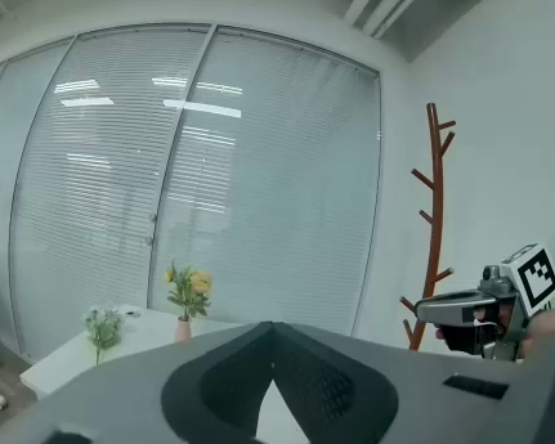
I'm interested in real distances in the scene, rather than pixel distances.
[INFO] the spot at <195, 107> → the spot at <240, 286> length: 92.4 cm
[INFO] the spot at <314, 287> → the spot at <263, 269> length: 28.4 cm
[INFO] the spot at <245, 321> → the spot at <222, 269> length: 28.4 cm
